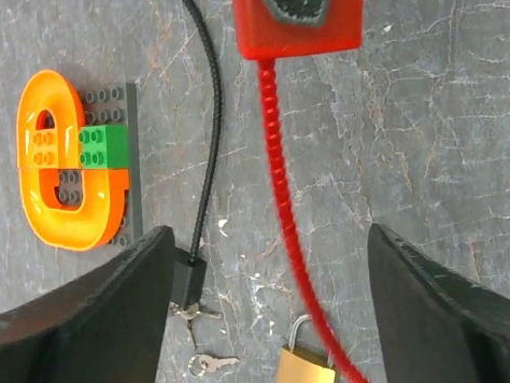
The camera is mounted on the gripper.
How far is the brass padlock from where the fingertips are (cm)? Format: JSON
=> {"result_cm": 15.4}
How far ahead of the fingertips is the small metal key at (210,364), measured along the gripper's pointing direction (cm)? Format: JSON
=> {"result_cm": 2.6}
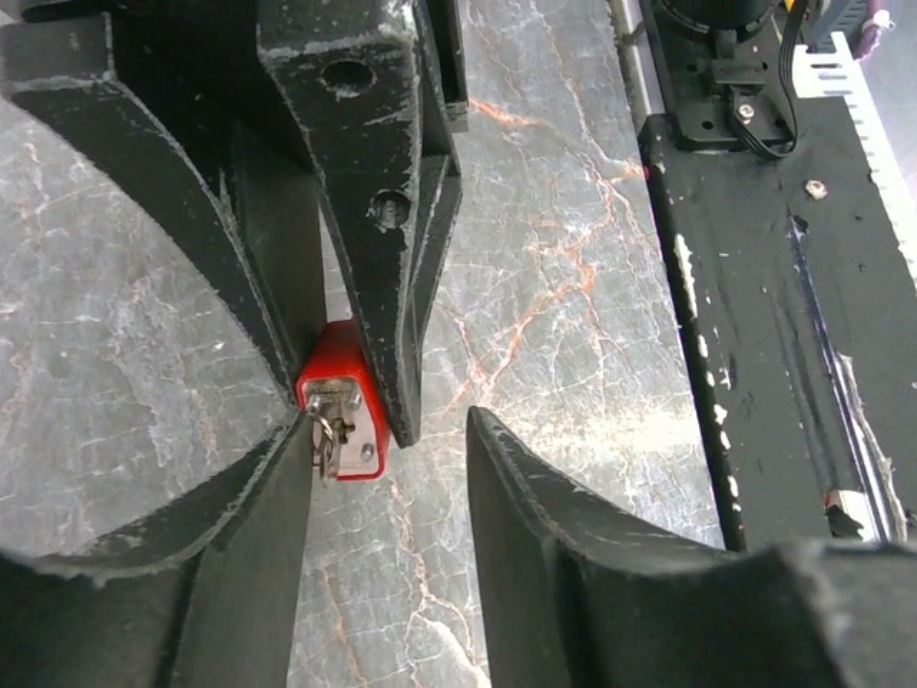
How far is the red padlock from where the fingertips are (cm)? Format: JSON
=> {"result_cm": 1.4}
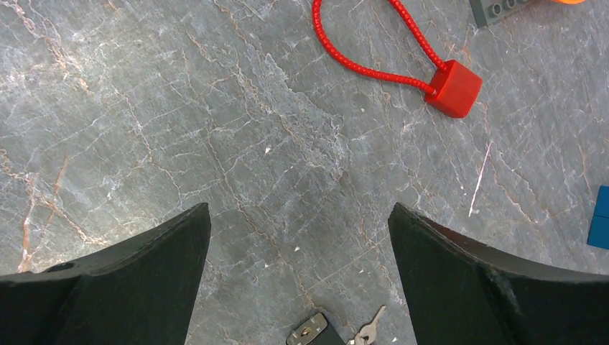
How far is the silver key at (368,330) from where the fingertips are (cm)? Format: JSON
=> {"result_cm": 15.4}
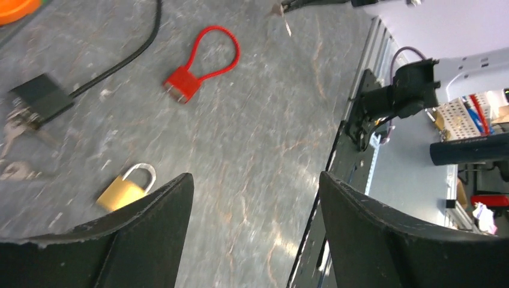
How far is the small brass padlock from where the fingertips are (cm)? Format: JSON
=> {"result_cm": 16.5}
